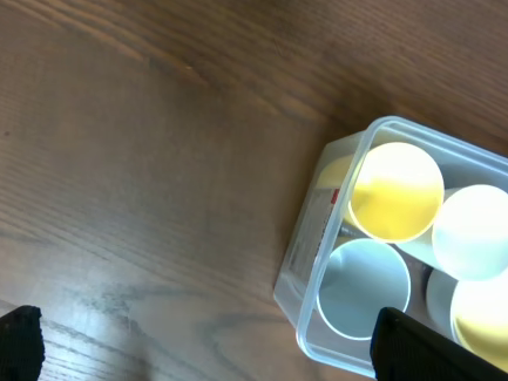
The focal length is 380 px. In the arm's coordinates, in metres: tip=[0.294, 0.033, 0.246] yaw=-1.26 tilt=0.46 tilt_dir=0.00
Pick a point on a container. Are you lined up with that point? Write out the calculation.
Container: pixel (472, 167)
Spot straight below the gripper: (160, 222)
Offset right in the image ≈ 0.242 m
Offset up in the image ≈ 0.050 m
Image right, in the arm's axes = (cos(yaw), sin(yaw)) = (cos(-1.26), sin(-1.26)) = (0.306, -0.952)
Image up, in the arm's axes = (-sin(yaw), cos(yaw)) = (0.952, 0.306)
Move = offset right · image right + offset up · image up = 0.242 · (0.306, -0.952) + 0.050 · (0.952, 0.306) = (0.122, -0.215) m
New position = tip + move = (0.294, 0.033) + (0.122, -0.215) = (0.416, -0.182) m
Length of the move = √(0.122² + (-0.215)²) = 0.247 m
Lined up (within 0.02 m)? 0.247 ≥ 0.02, so no
